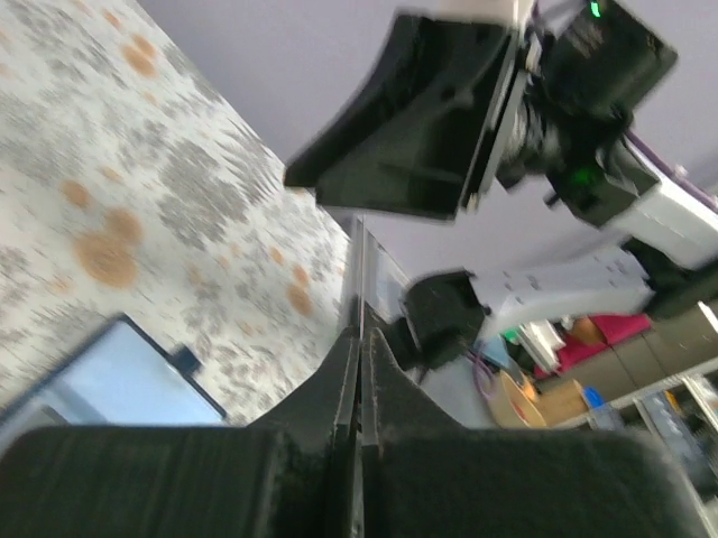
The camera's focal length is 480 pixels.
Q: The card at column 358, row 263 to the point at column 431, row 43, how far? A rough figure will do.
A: They're about 46 cm apart.
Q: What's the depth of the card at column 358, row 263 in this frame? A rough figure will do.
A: It's 70 cm away.
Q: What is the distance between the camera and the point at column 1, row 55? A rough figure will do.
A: The point at column 1, row 55 sits about 36 cm away.
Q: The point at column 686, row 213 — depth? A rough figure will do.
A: The point at column 686, row 213 sits about 41 cm away.
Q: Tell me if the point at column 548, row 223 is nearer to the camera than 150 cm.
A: yep
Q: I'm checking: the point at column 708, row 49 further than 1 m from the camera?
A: nope
